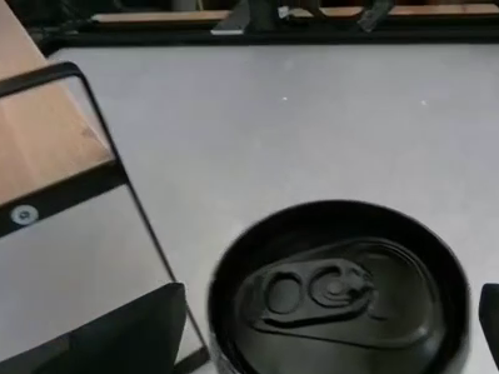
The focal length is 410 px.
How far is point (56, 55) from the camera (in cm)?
65.4
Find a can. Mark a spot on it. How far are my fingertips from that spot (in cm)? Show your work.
Where the fingertips would meet: pixel (330, 300), depth ≈ 11.0 cm
Can: pixel (340, 289), depth ≈ 8.6 cm
Forward = object depth − fingertip depth = 8.6 − 11.0 = -2.4 cm
Right of the fingertips ≈ 0.0 cm
Down from the fingertips ≈ -0.6 cm
Distance = √(forward² + right² + down²) = √((-2.4)² + 0.0² + (-0.6)²) = 2.5 cm
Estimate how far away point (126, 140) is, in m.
0.45
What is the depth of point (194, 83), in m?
0.54
